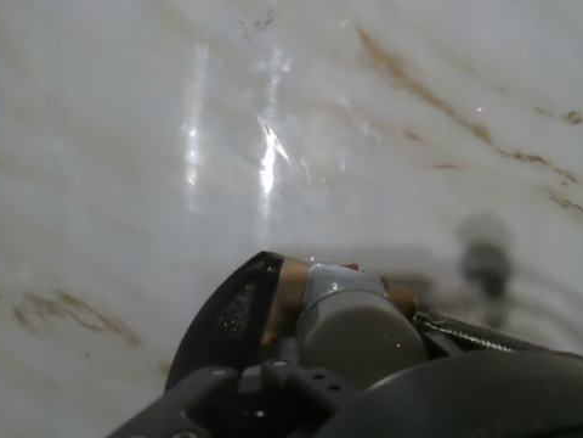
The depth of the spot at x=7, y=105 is 12.1 in.
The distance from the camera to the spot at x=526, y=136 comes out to 12.5 in.
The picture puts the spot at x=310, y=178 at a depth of 12.4 in.
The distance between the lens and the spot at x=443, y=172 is 12.5 in.
